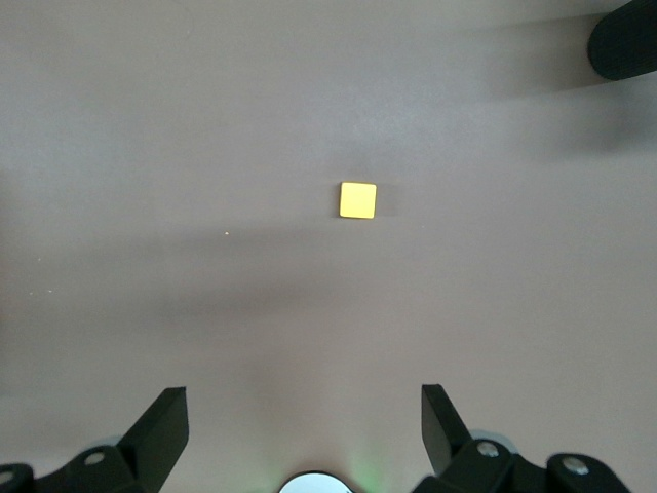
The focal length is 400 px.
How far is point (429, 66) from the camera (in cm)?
58.4
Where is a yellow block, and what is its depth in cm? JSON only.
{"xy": [356, 195], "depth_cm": 57.4}
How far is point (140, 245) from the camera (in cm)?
63.8
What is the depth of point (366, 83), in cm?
58.9
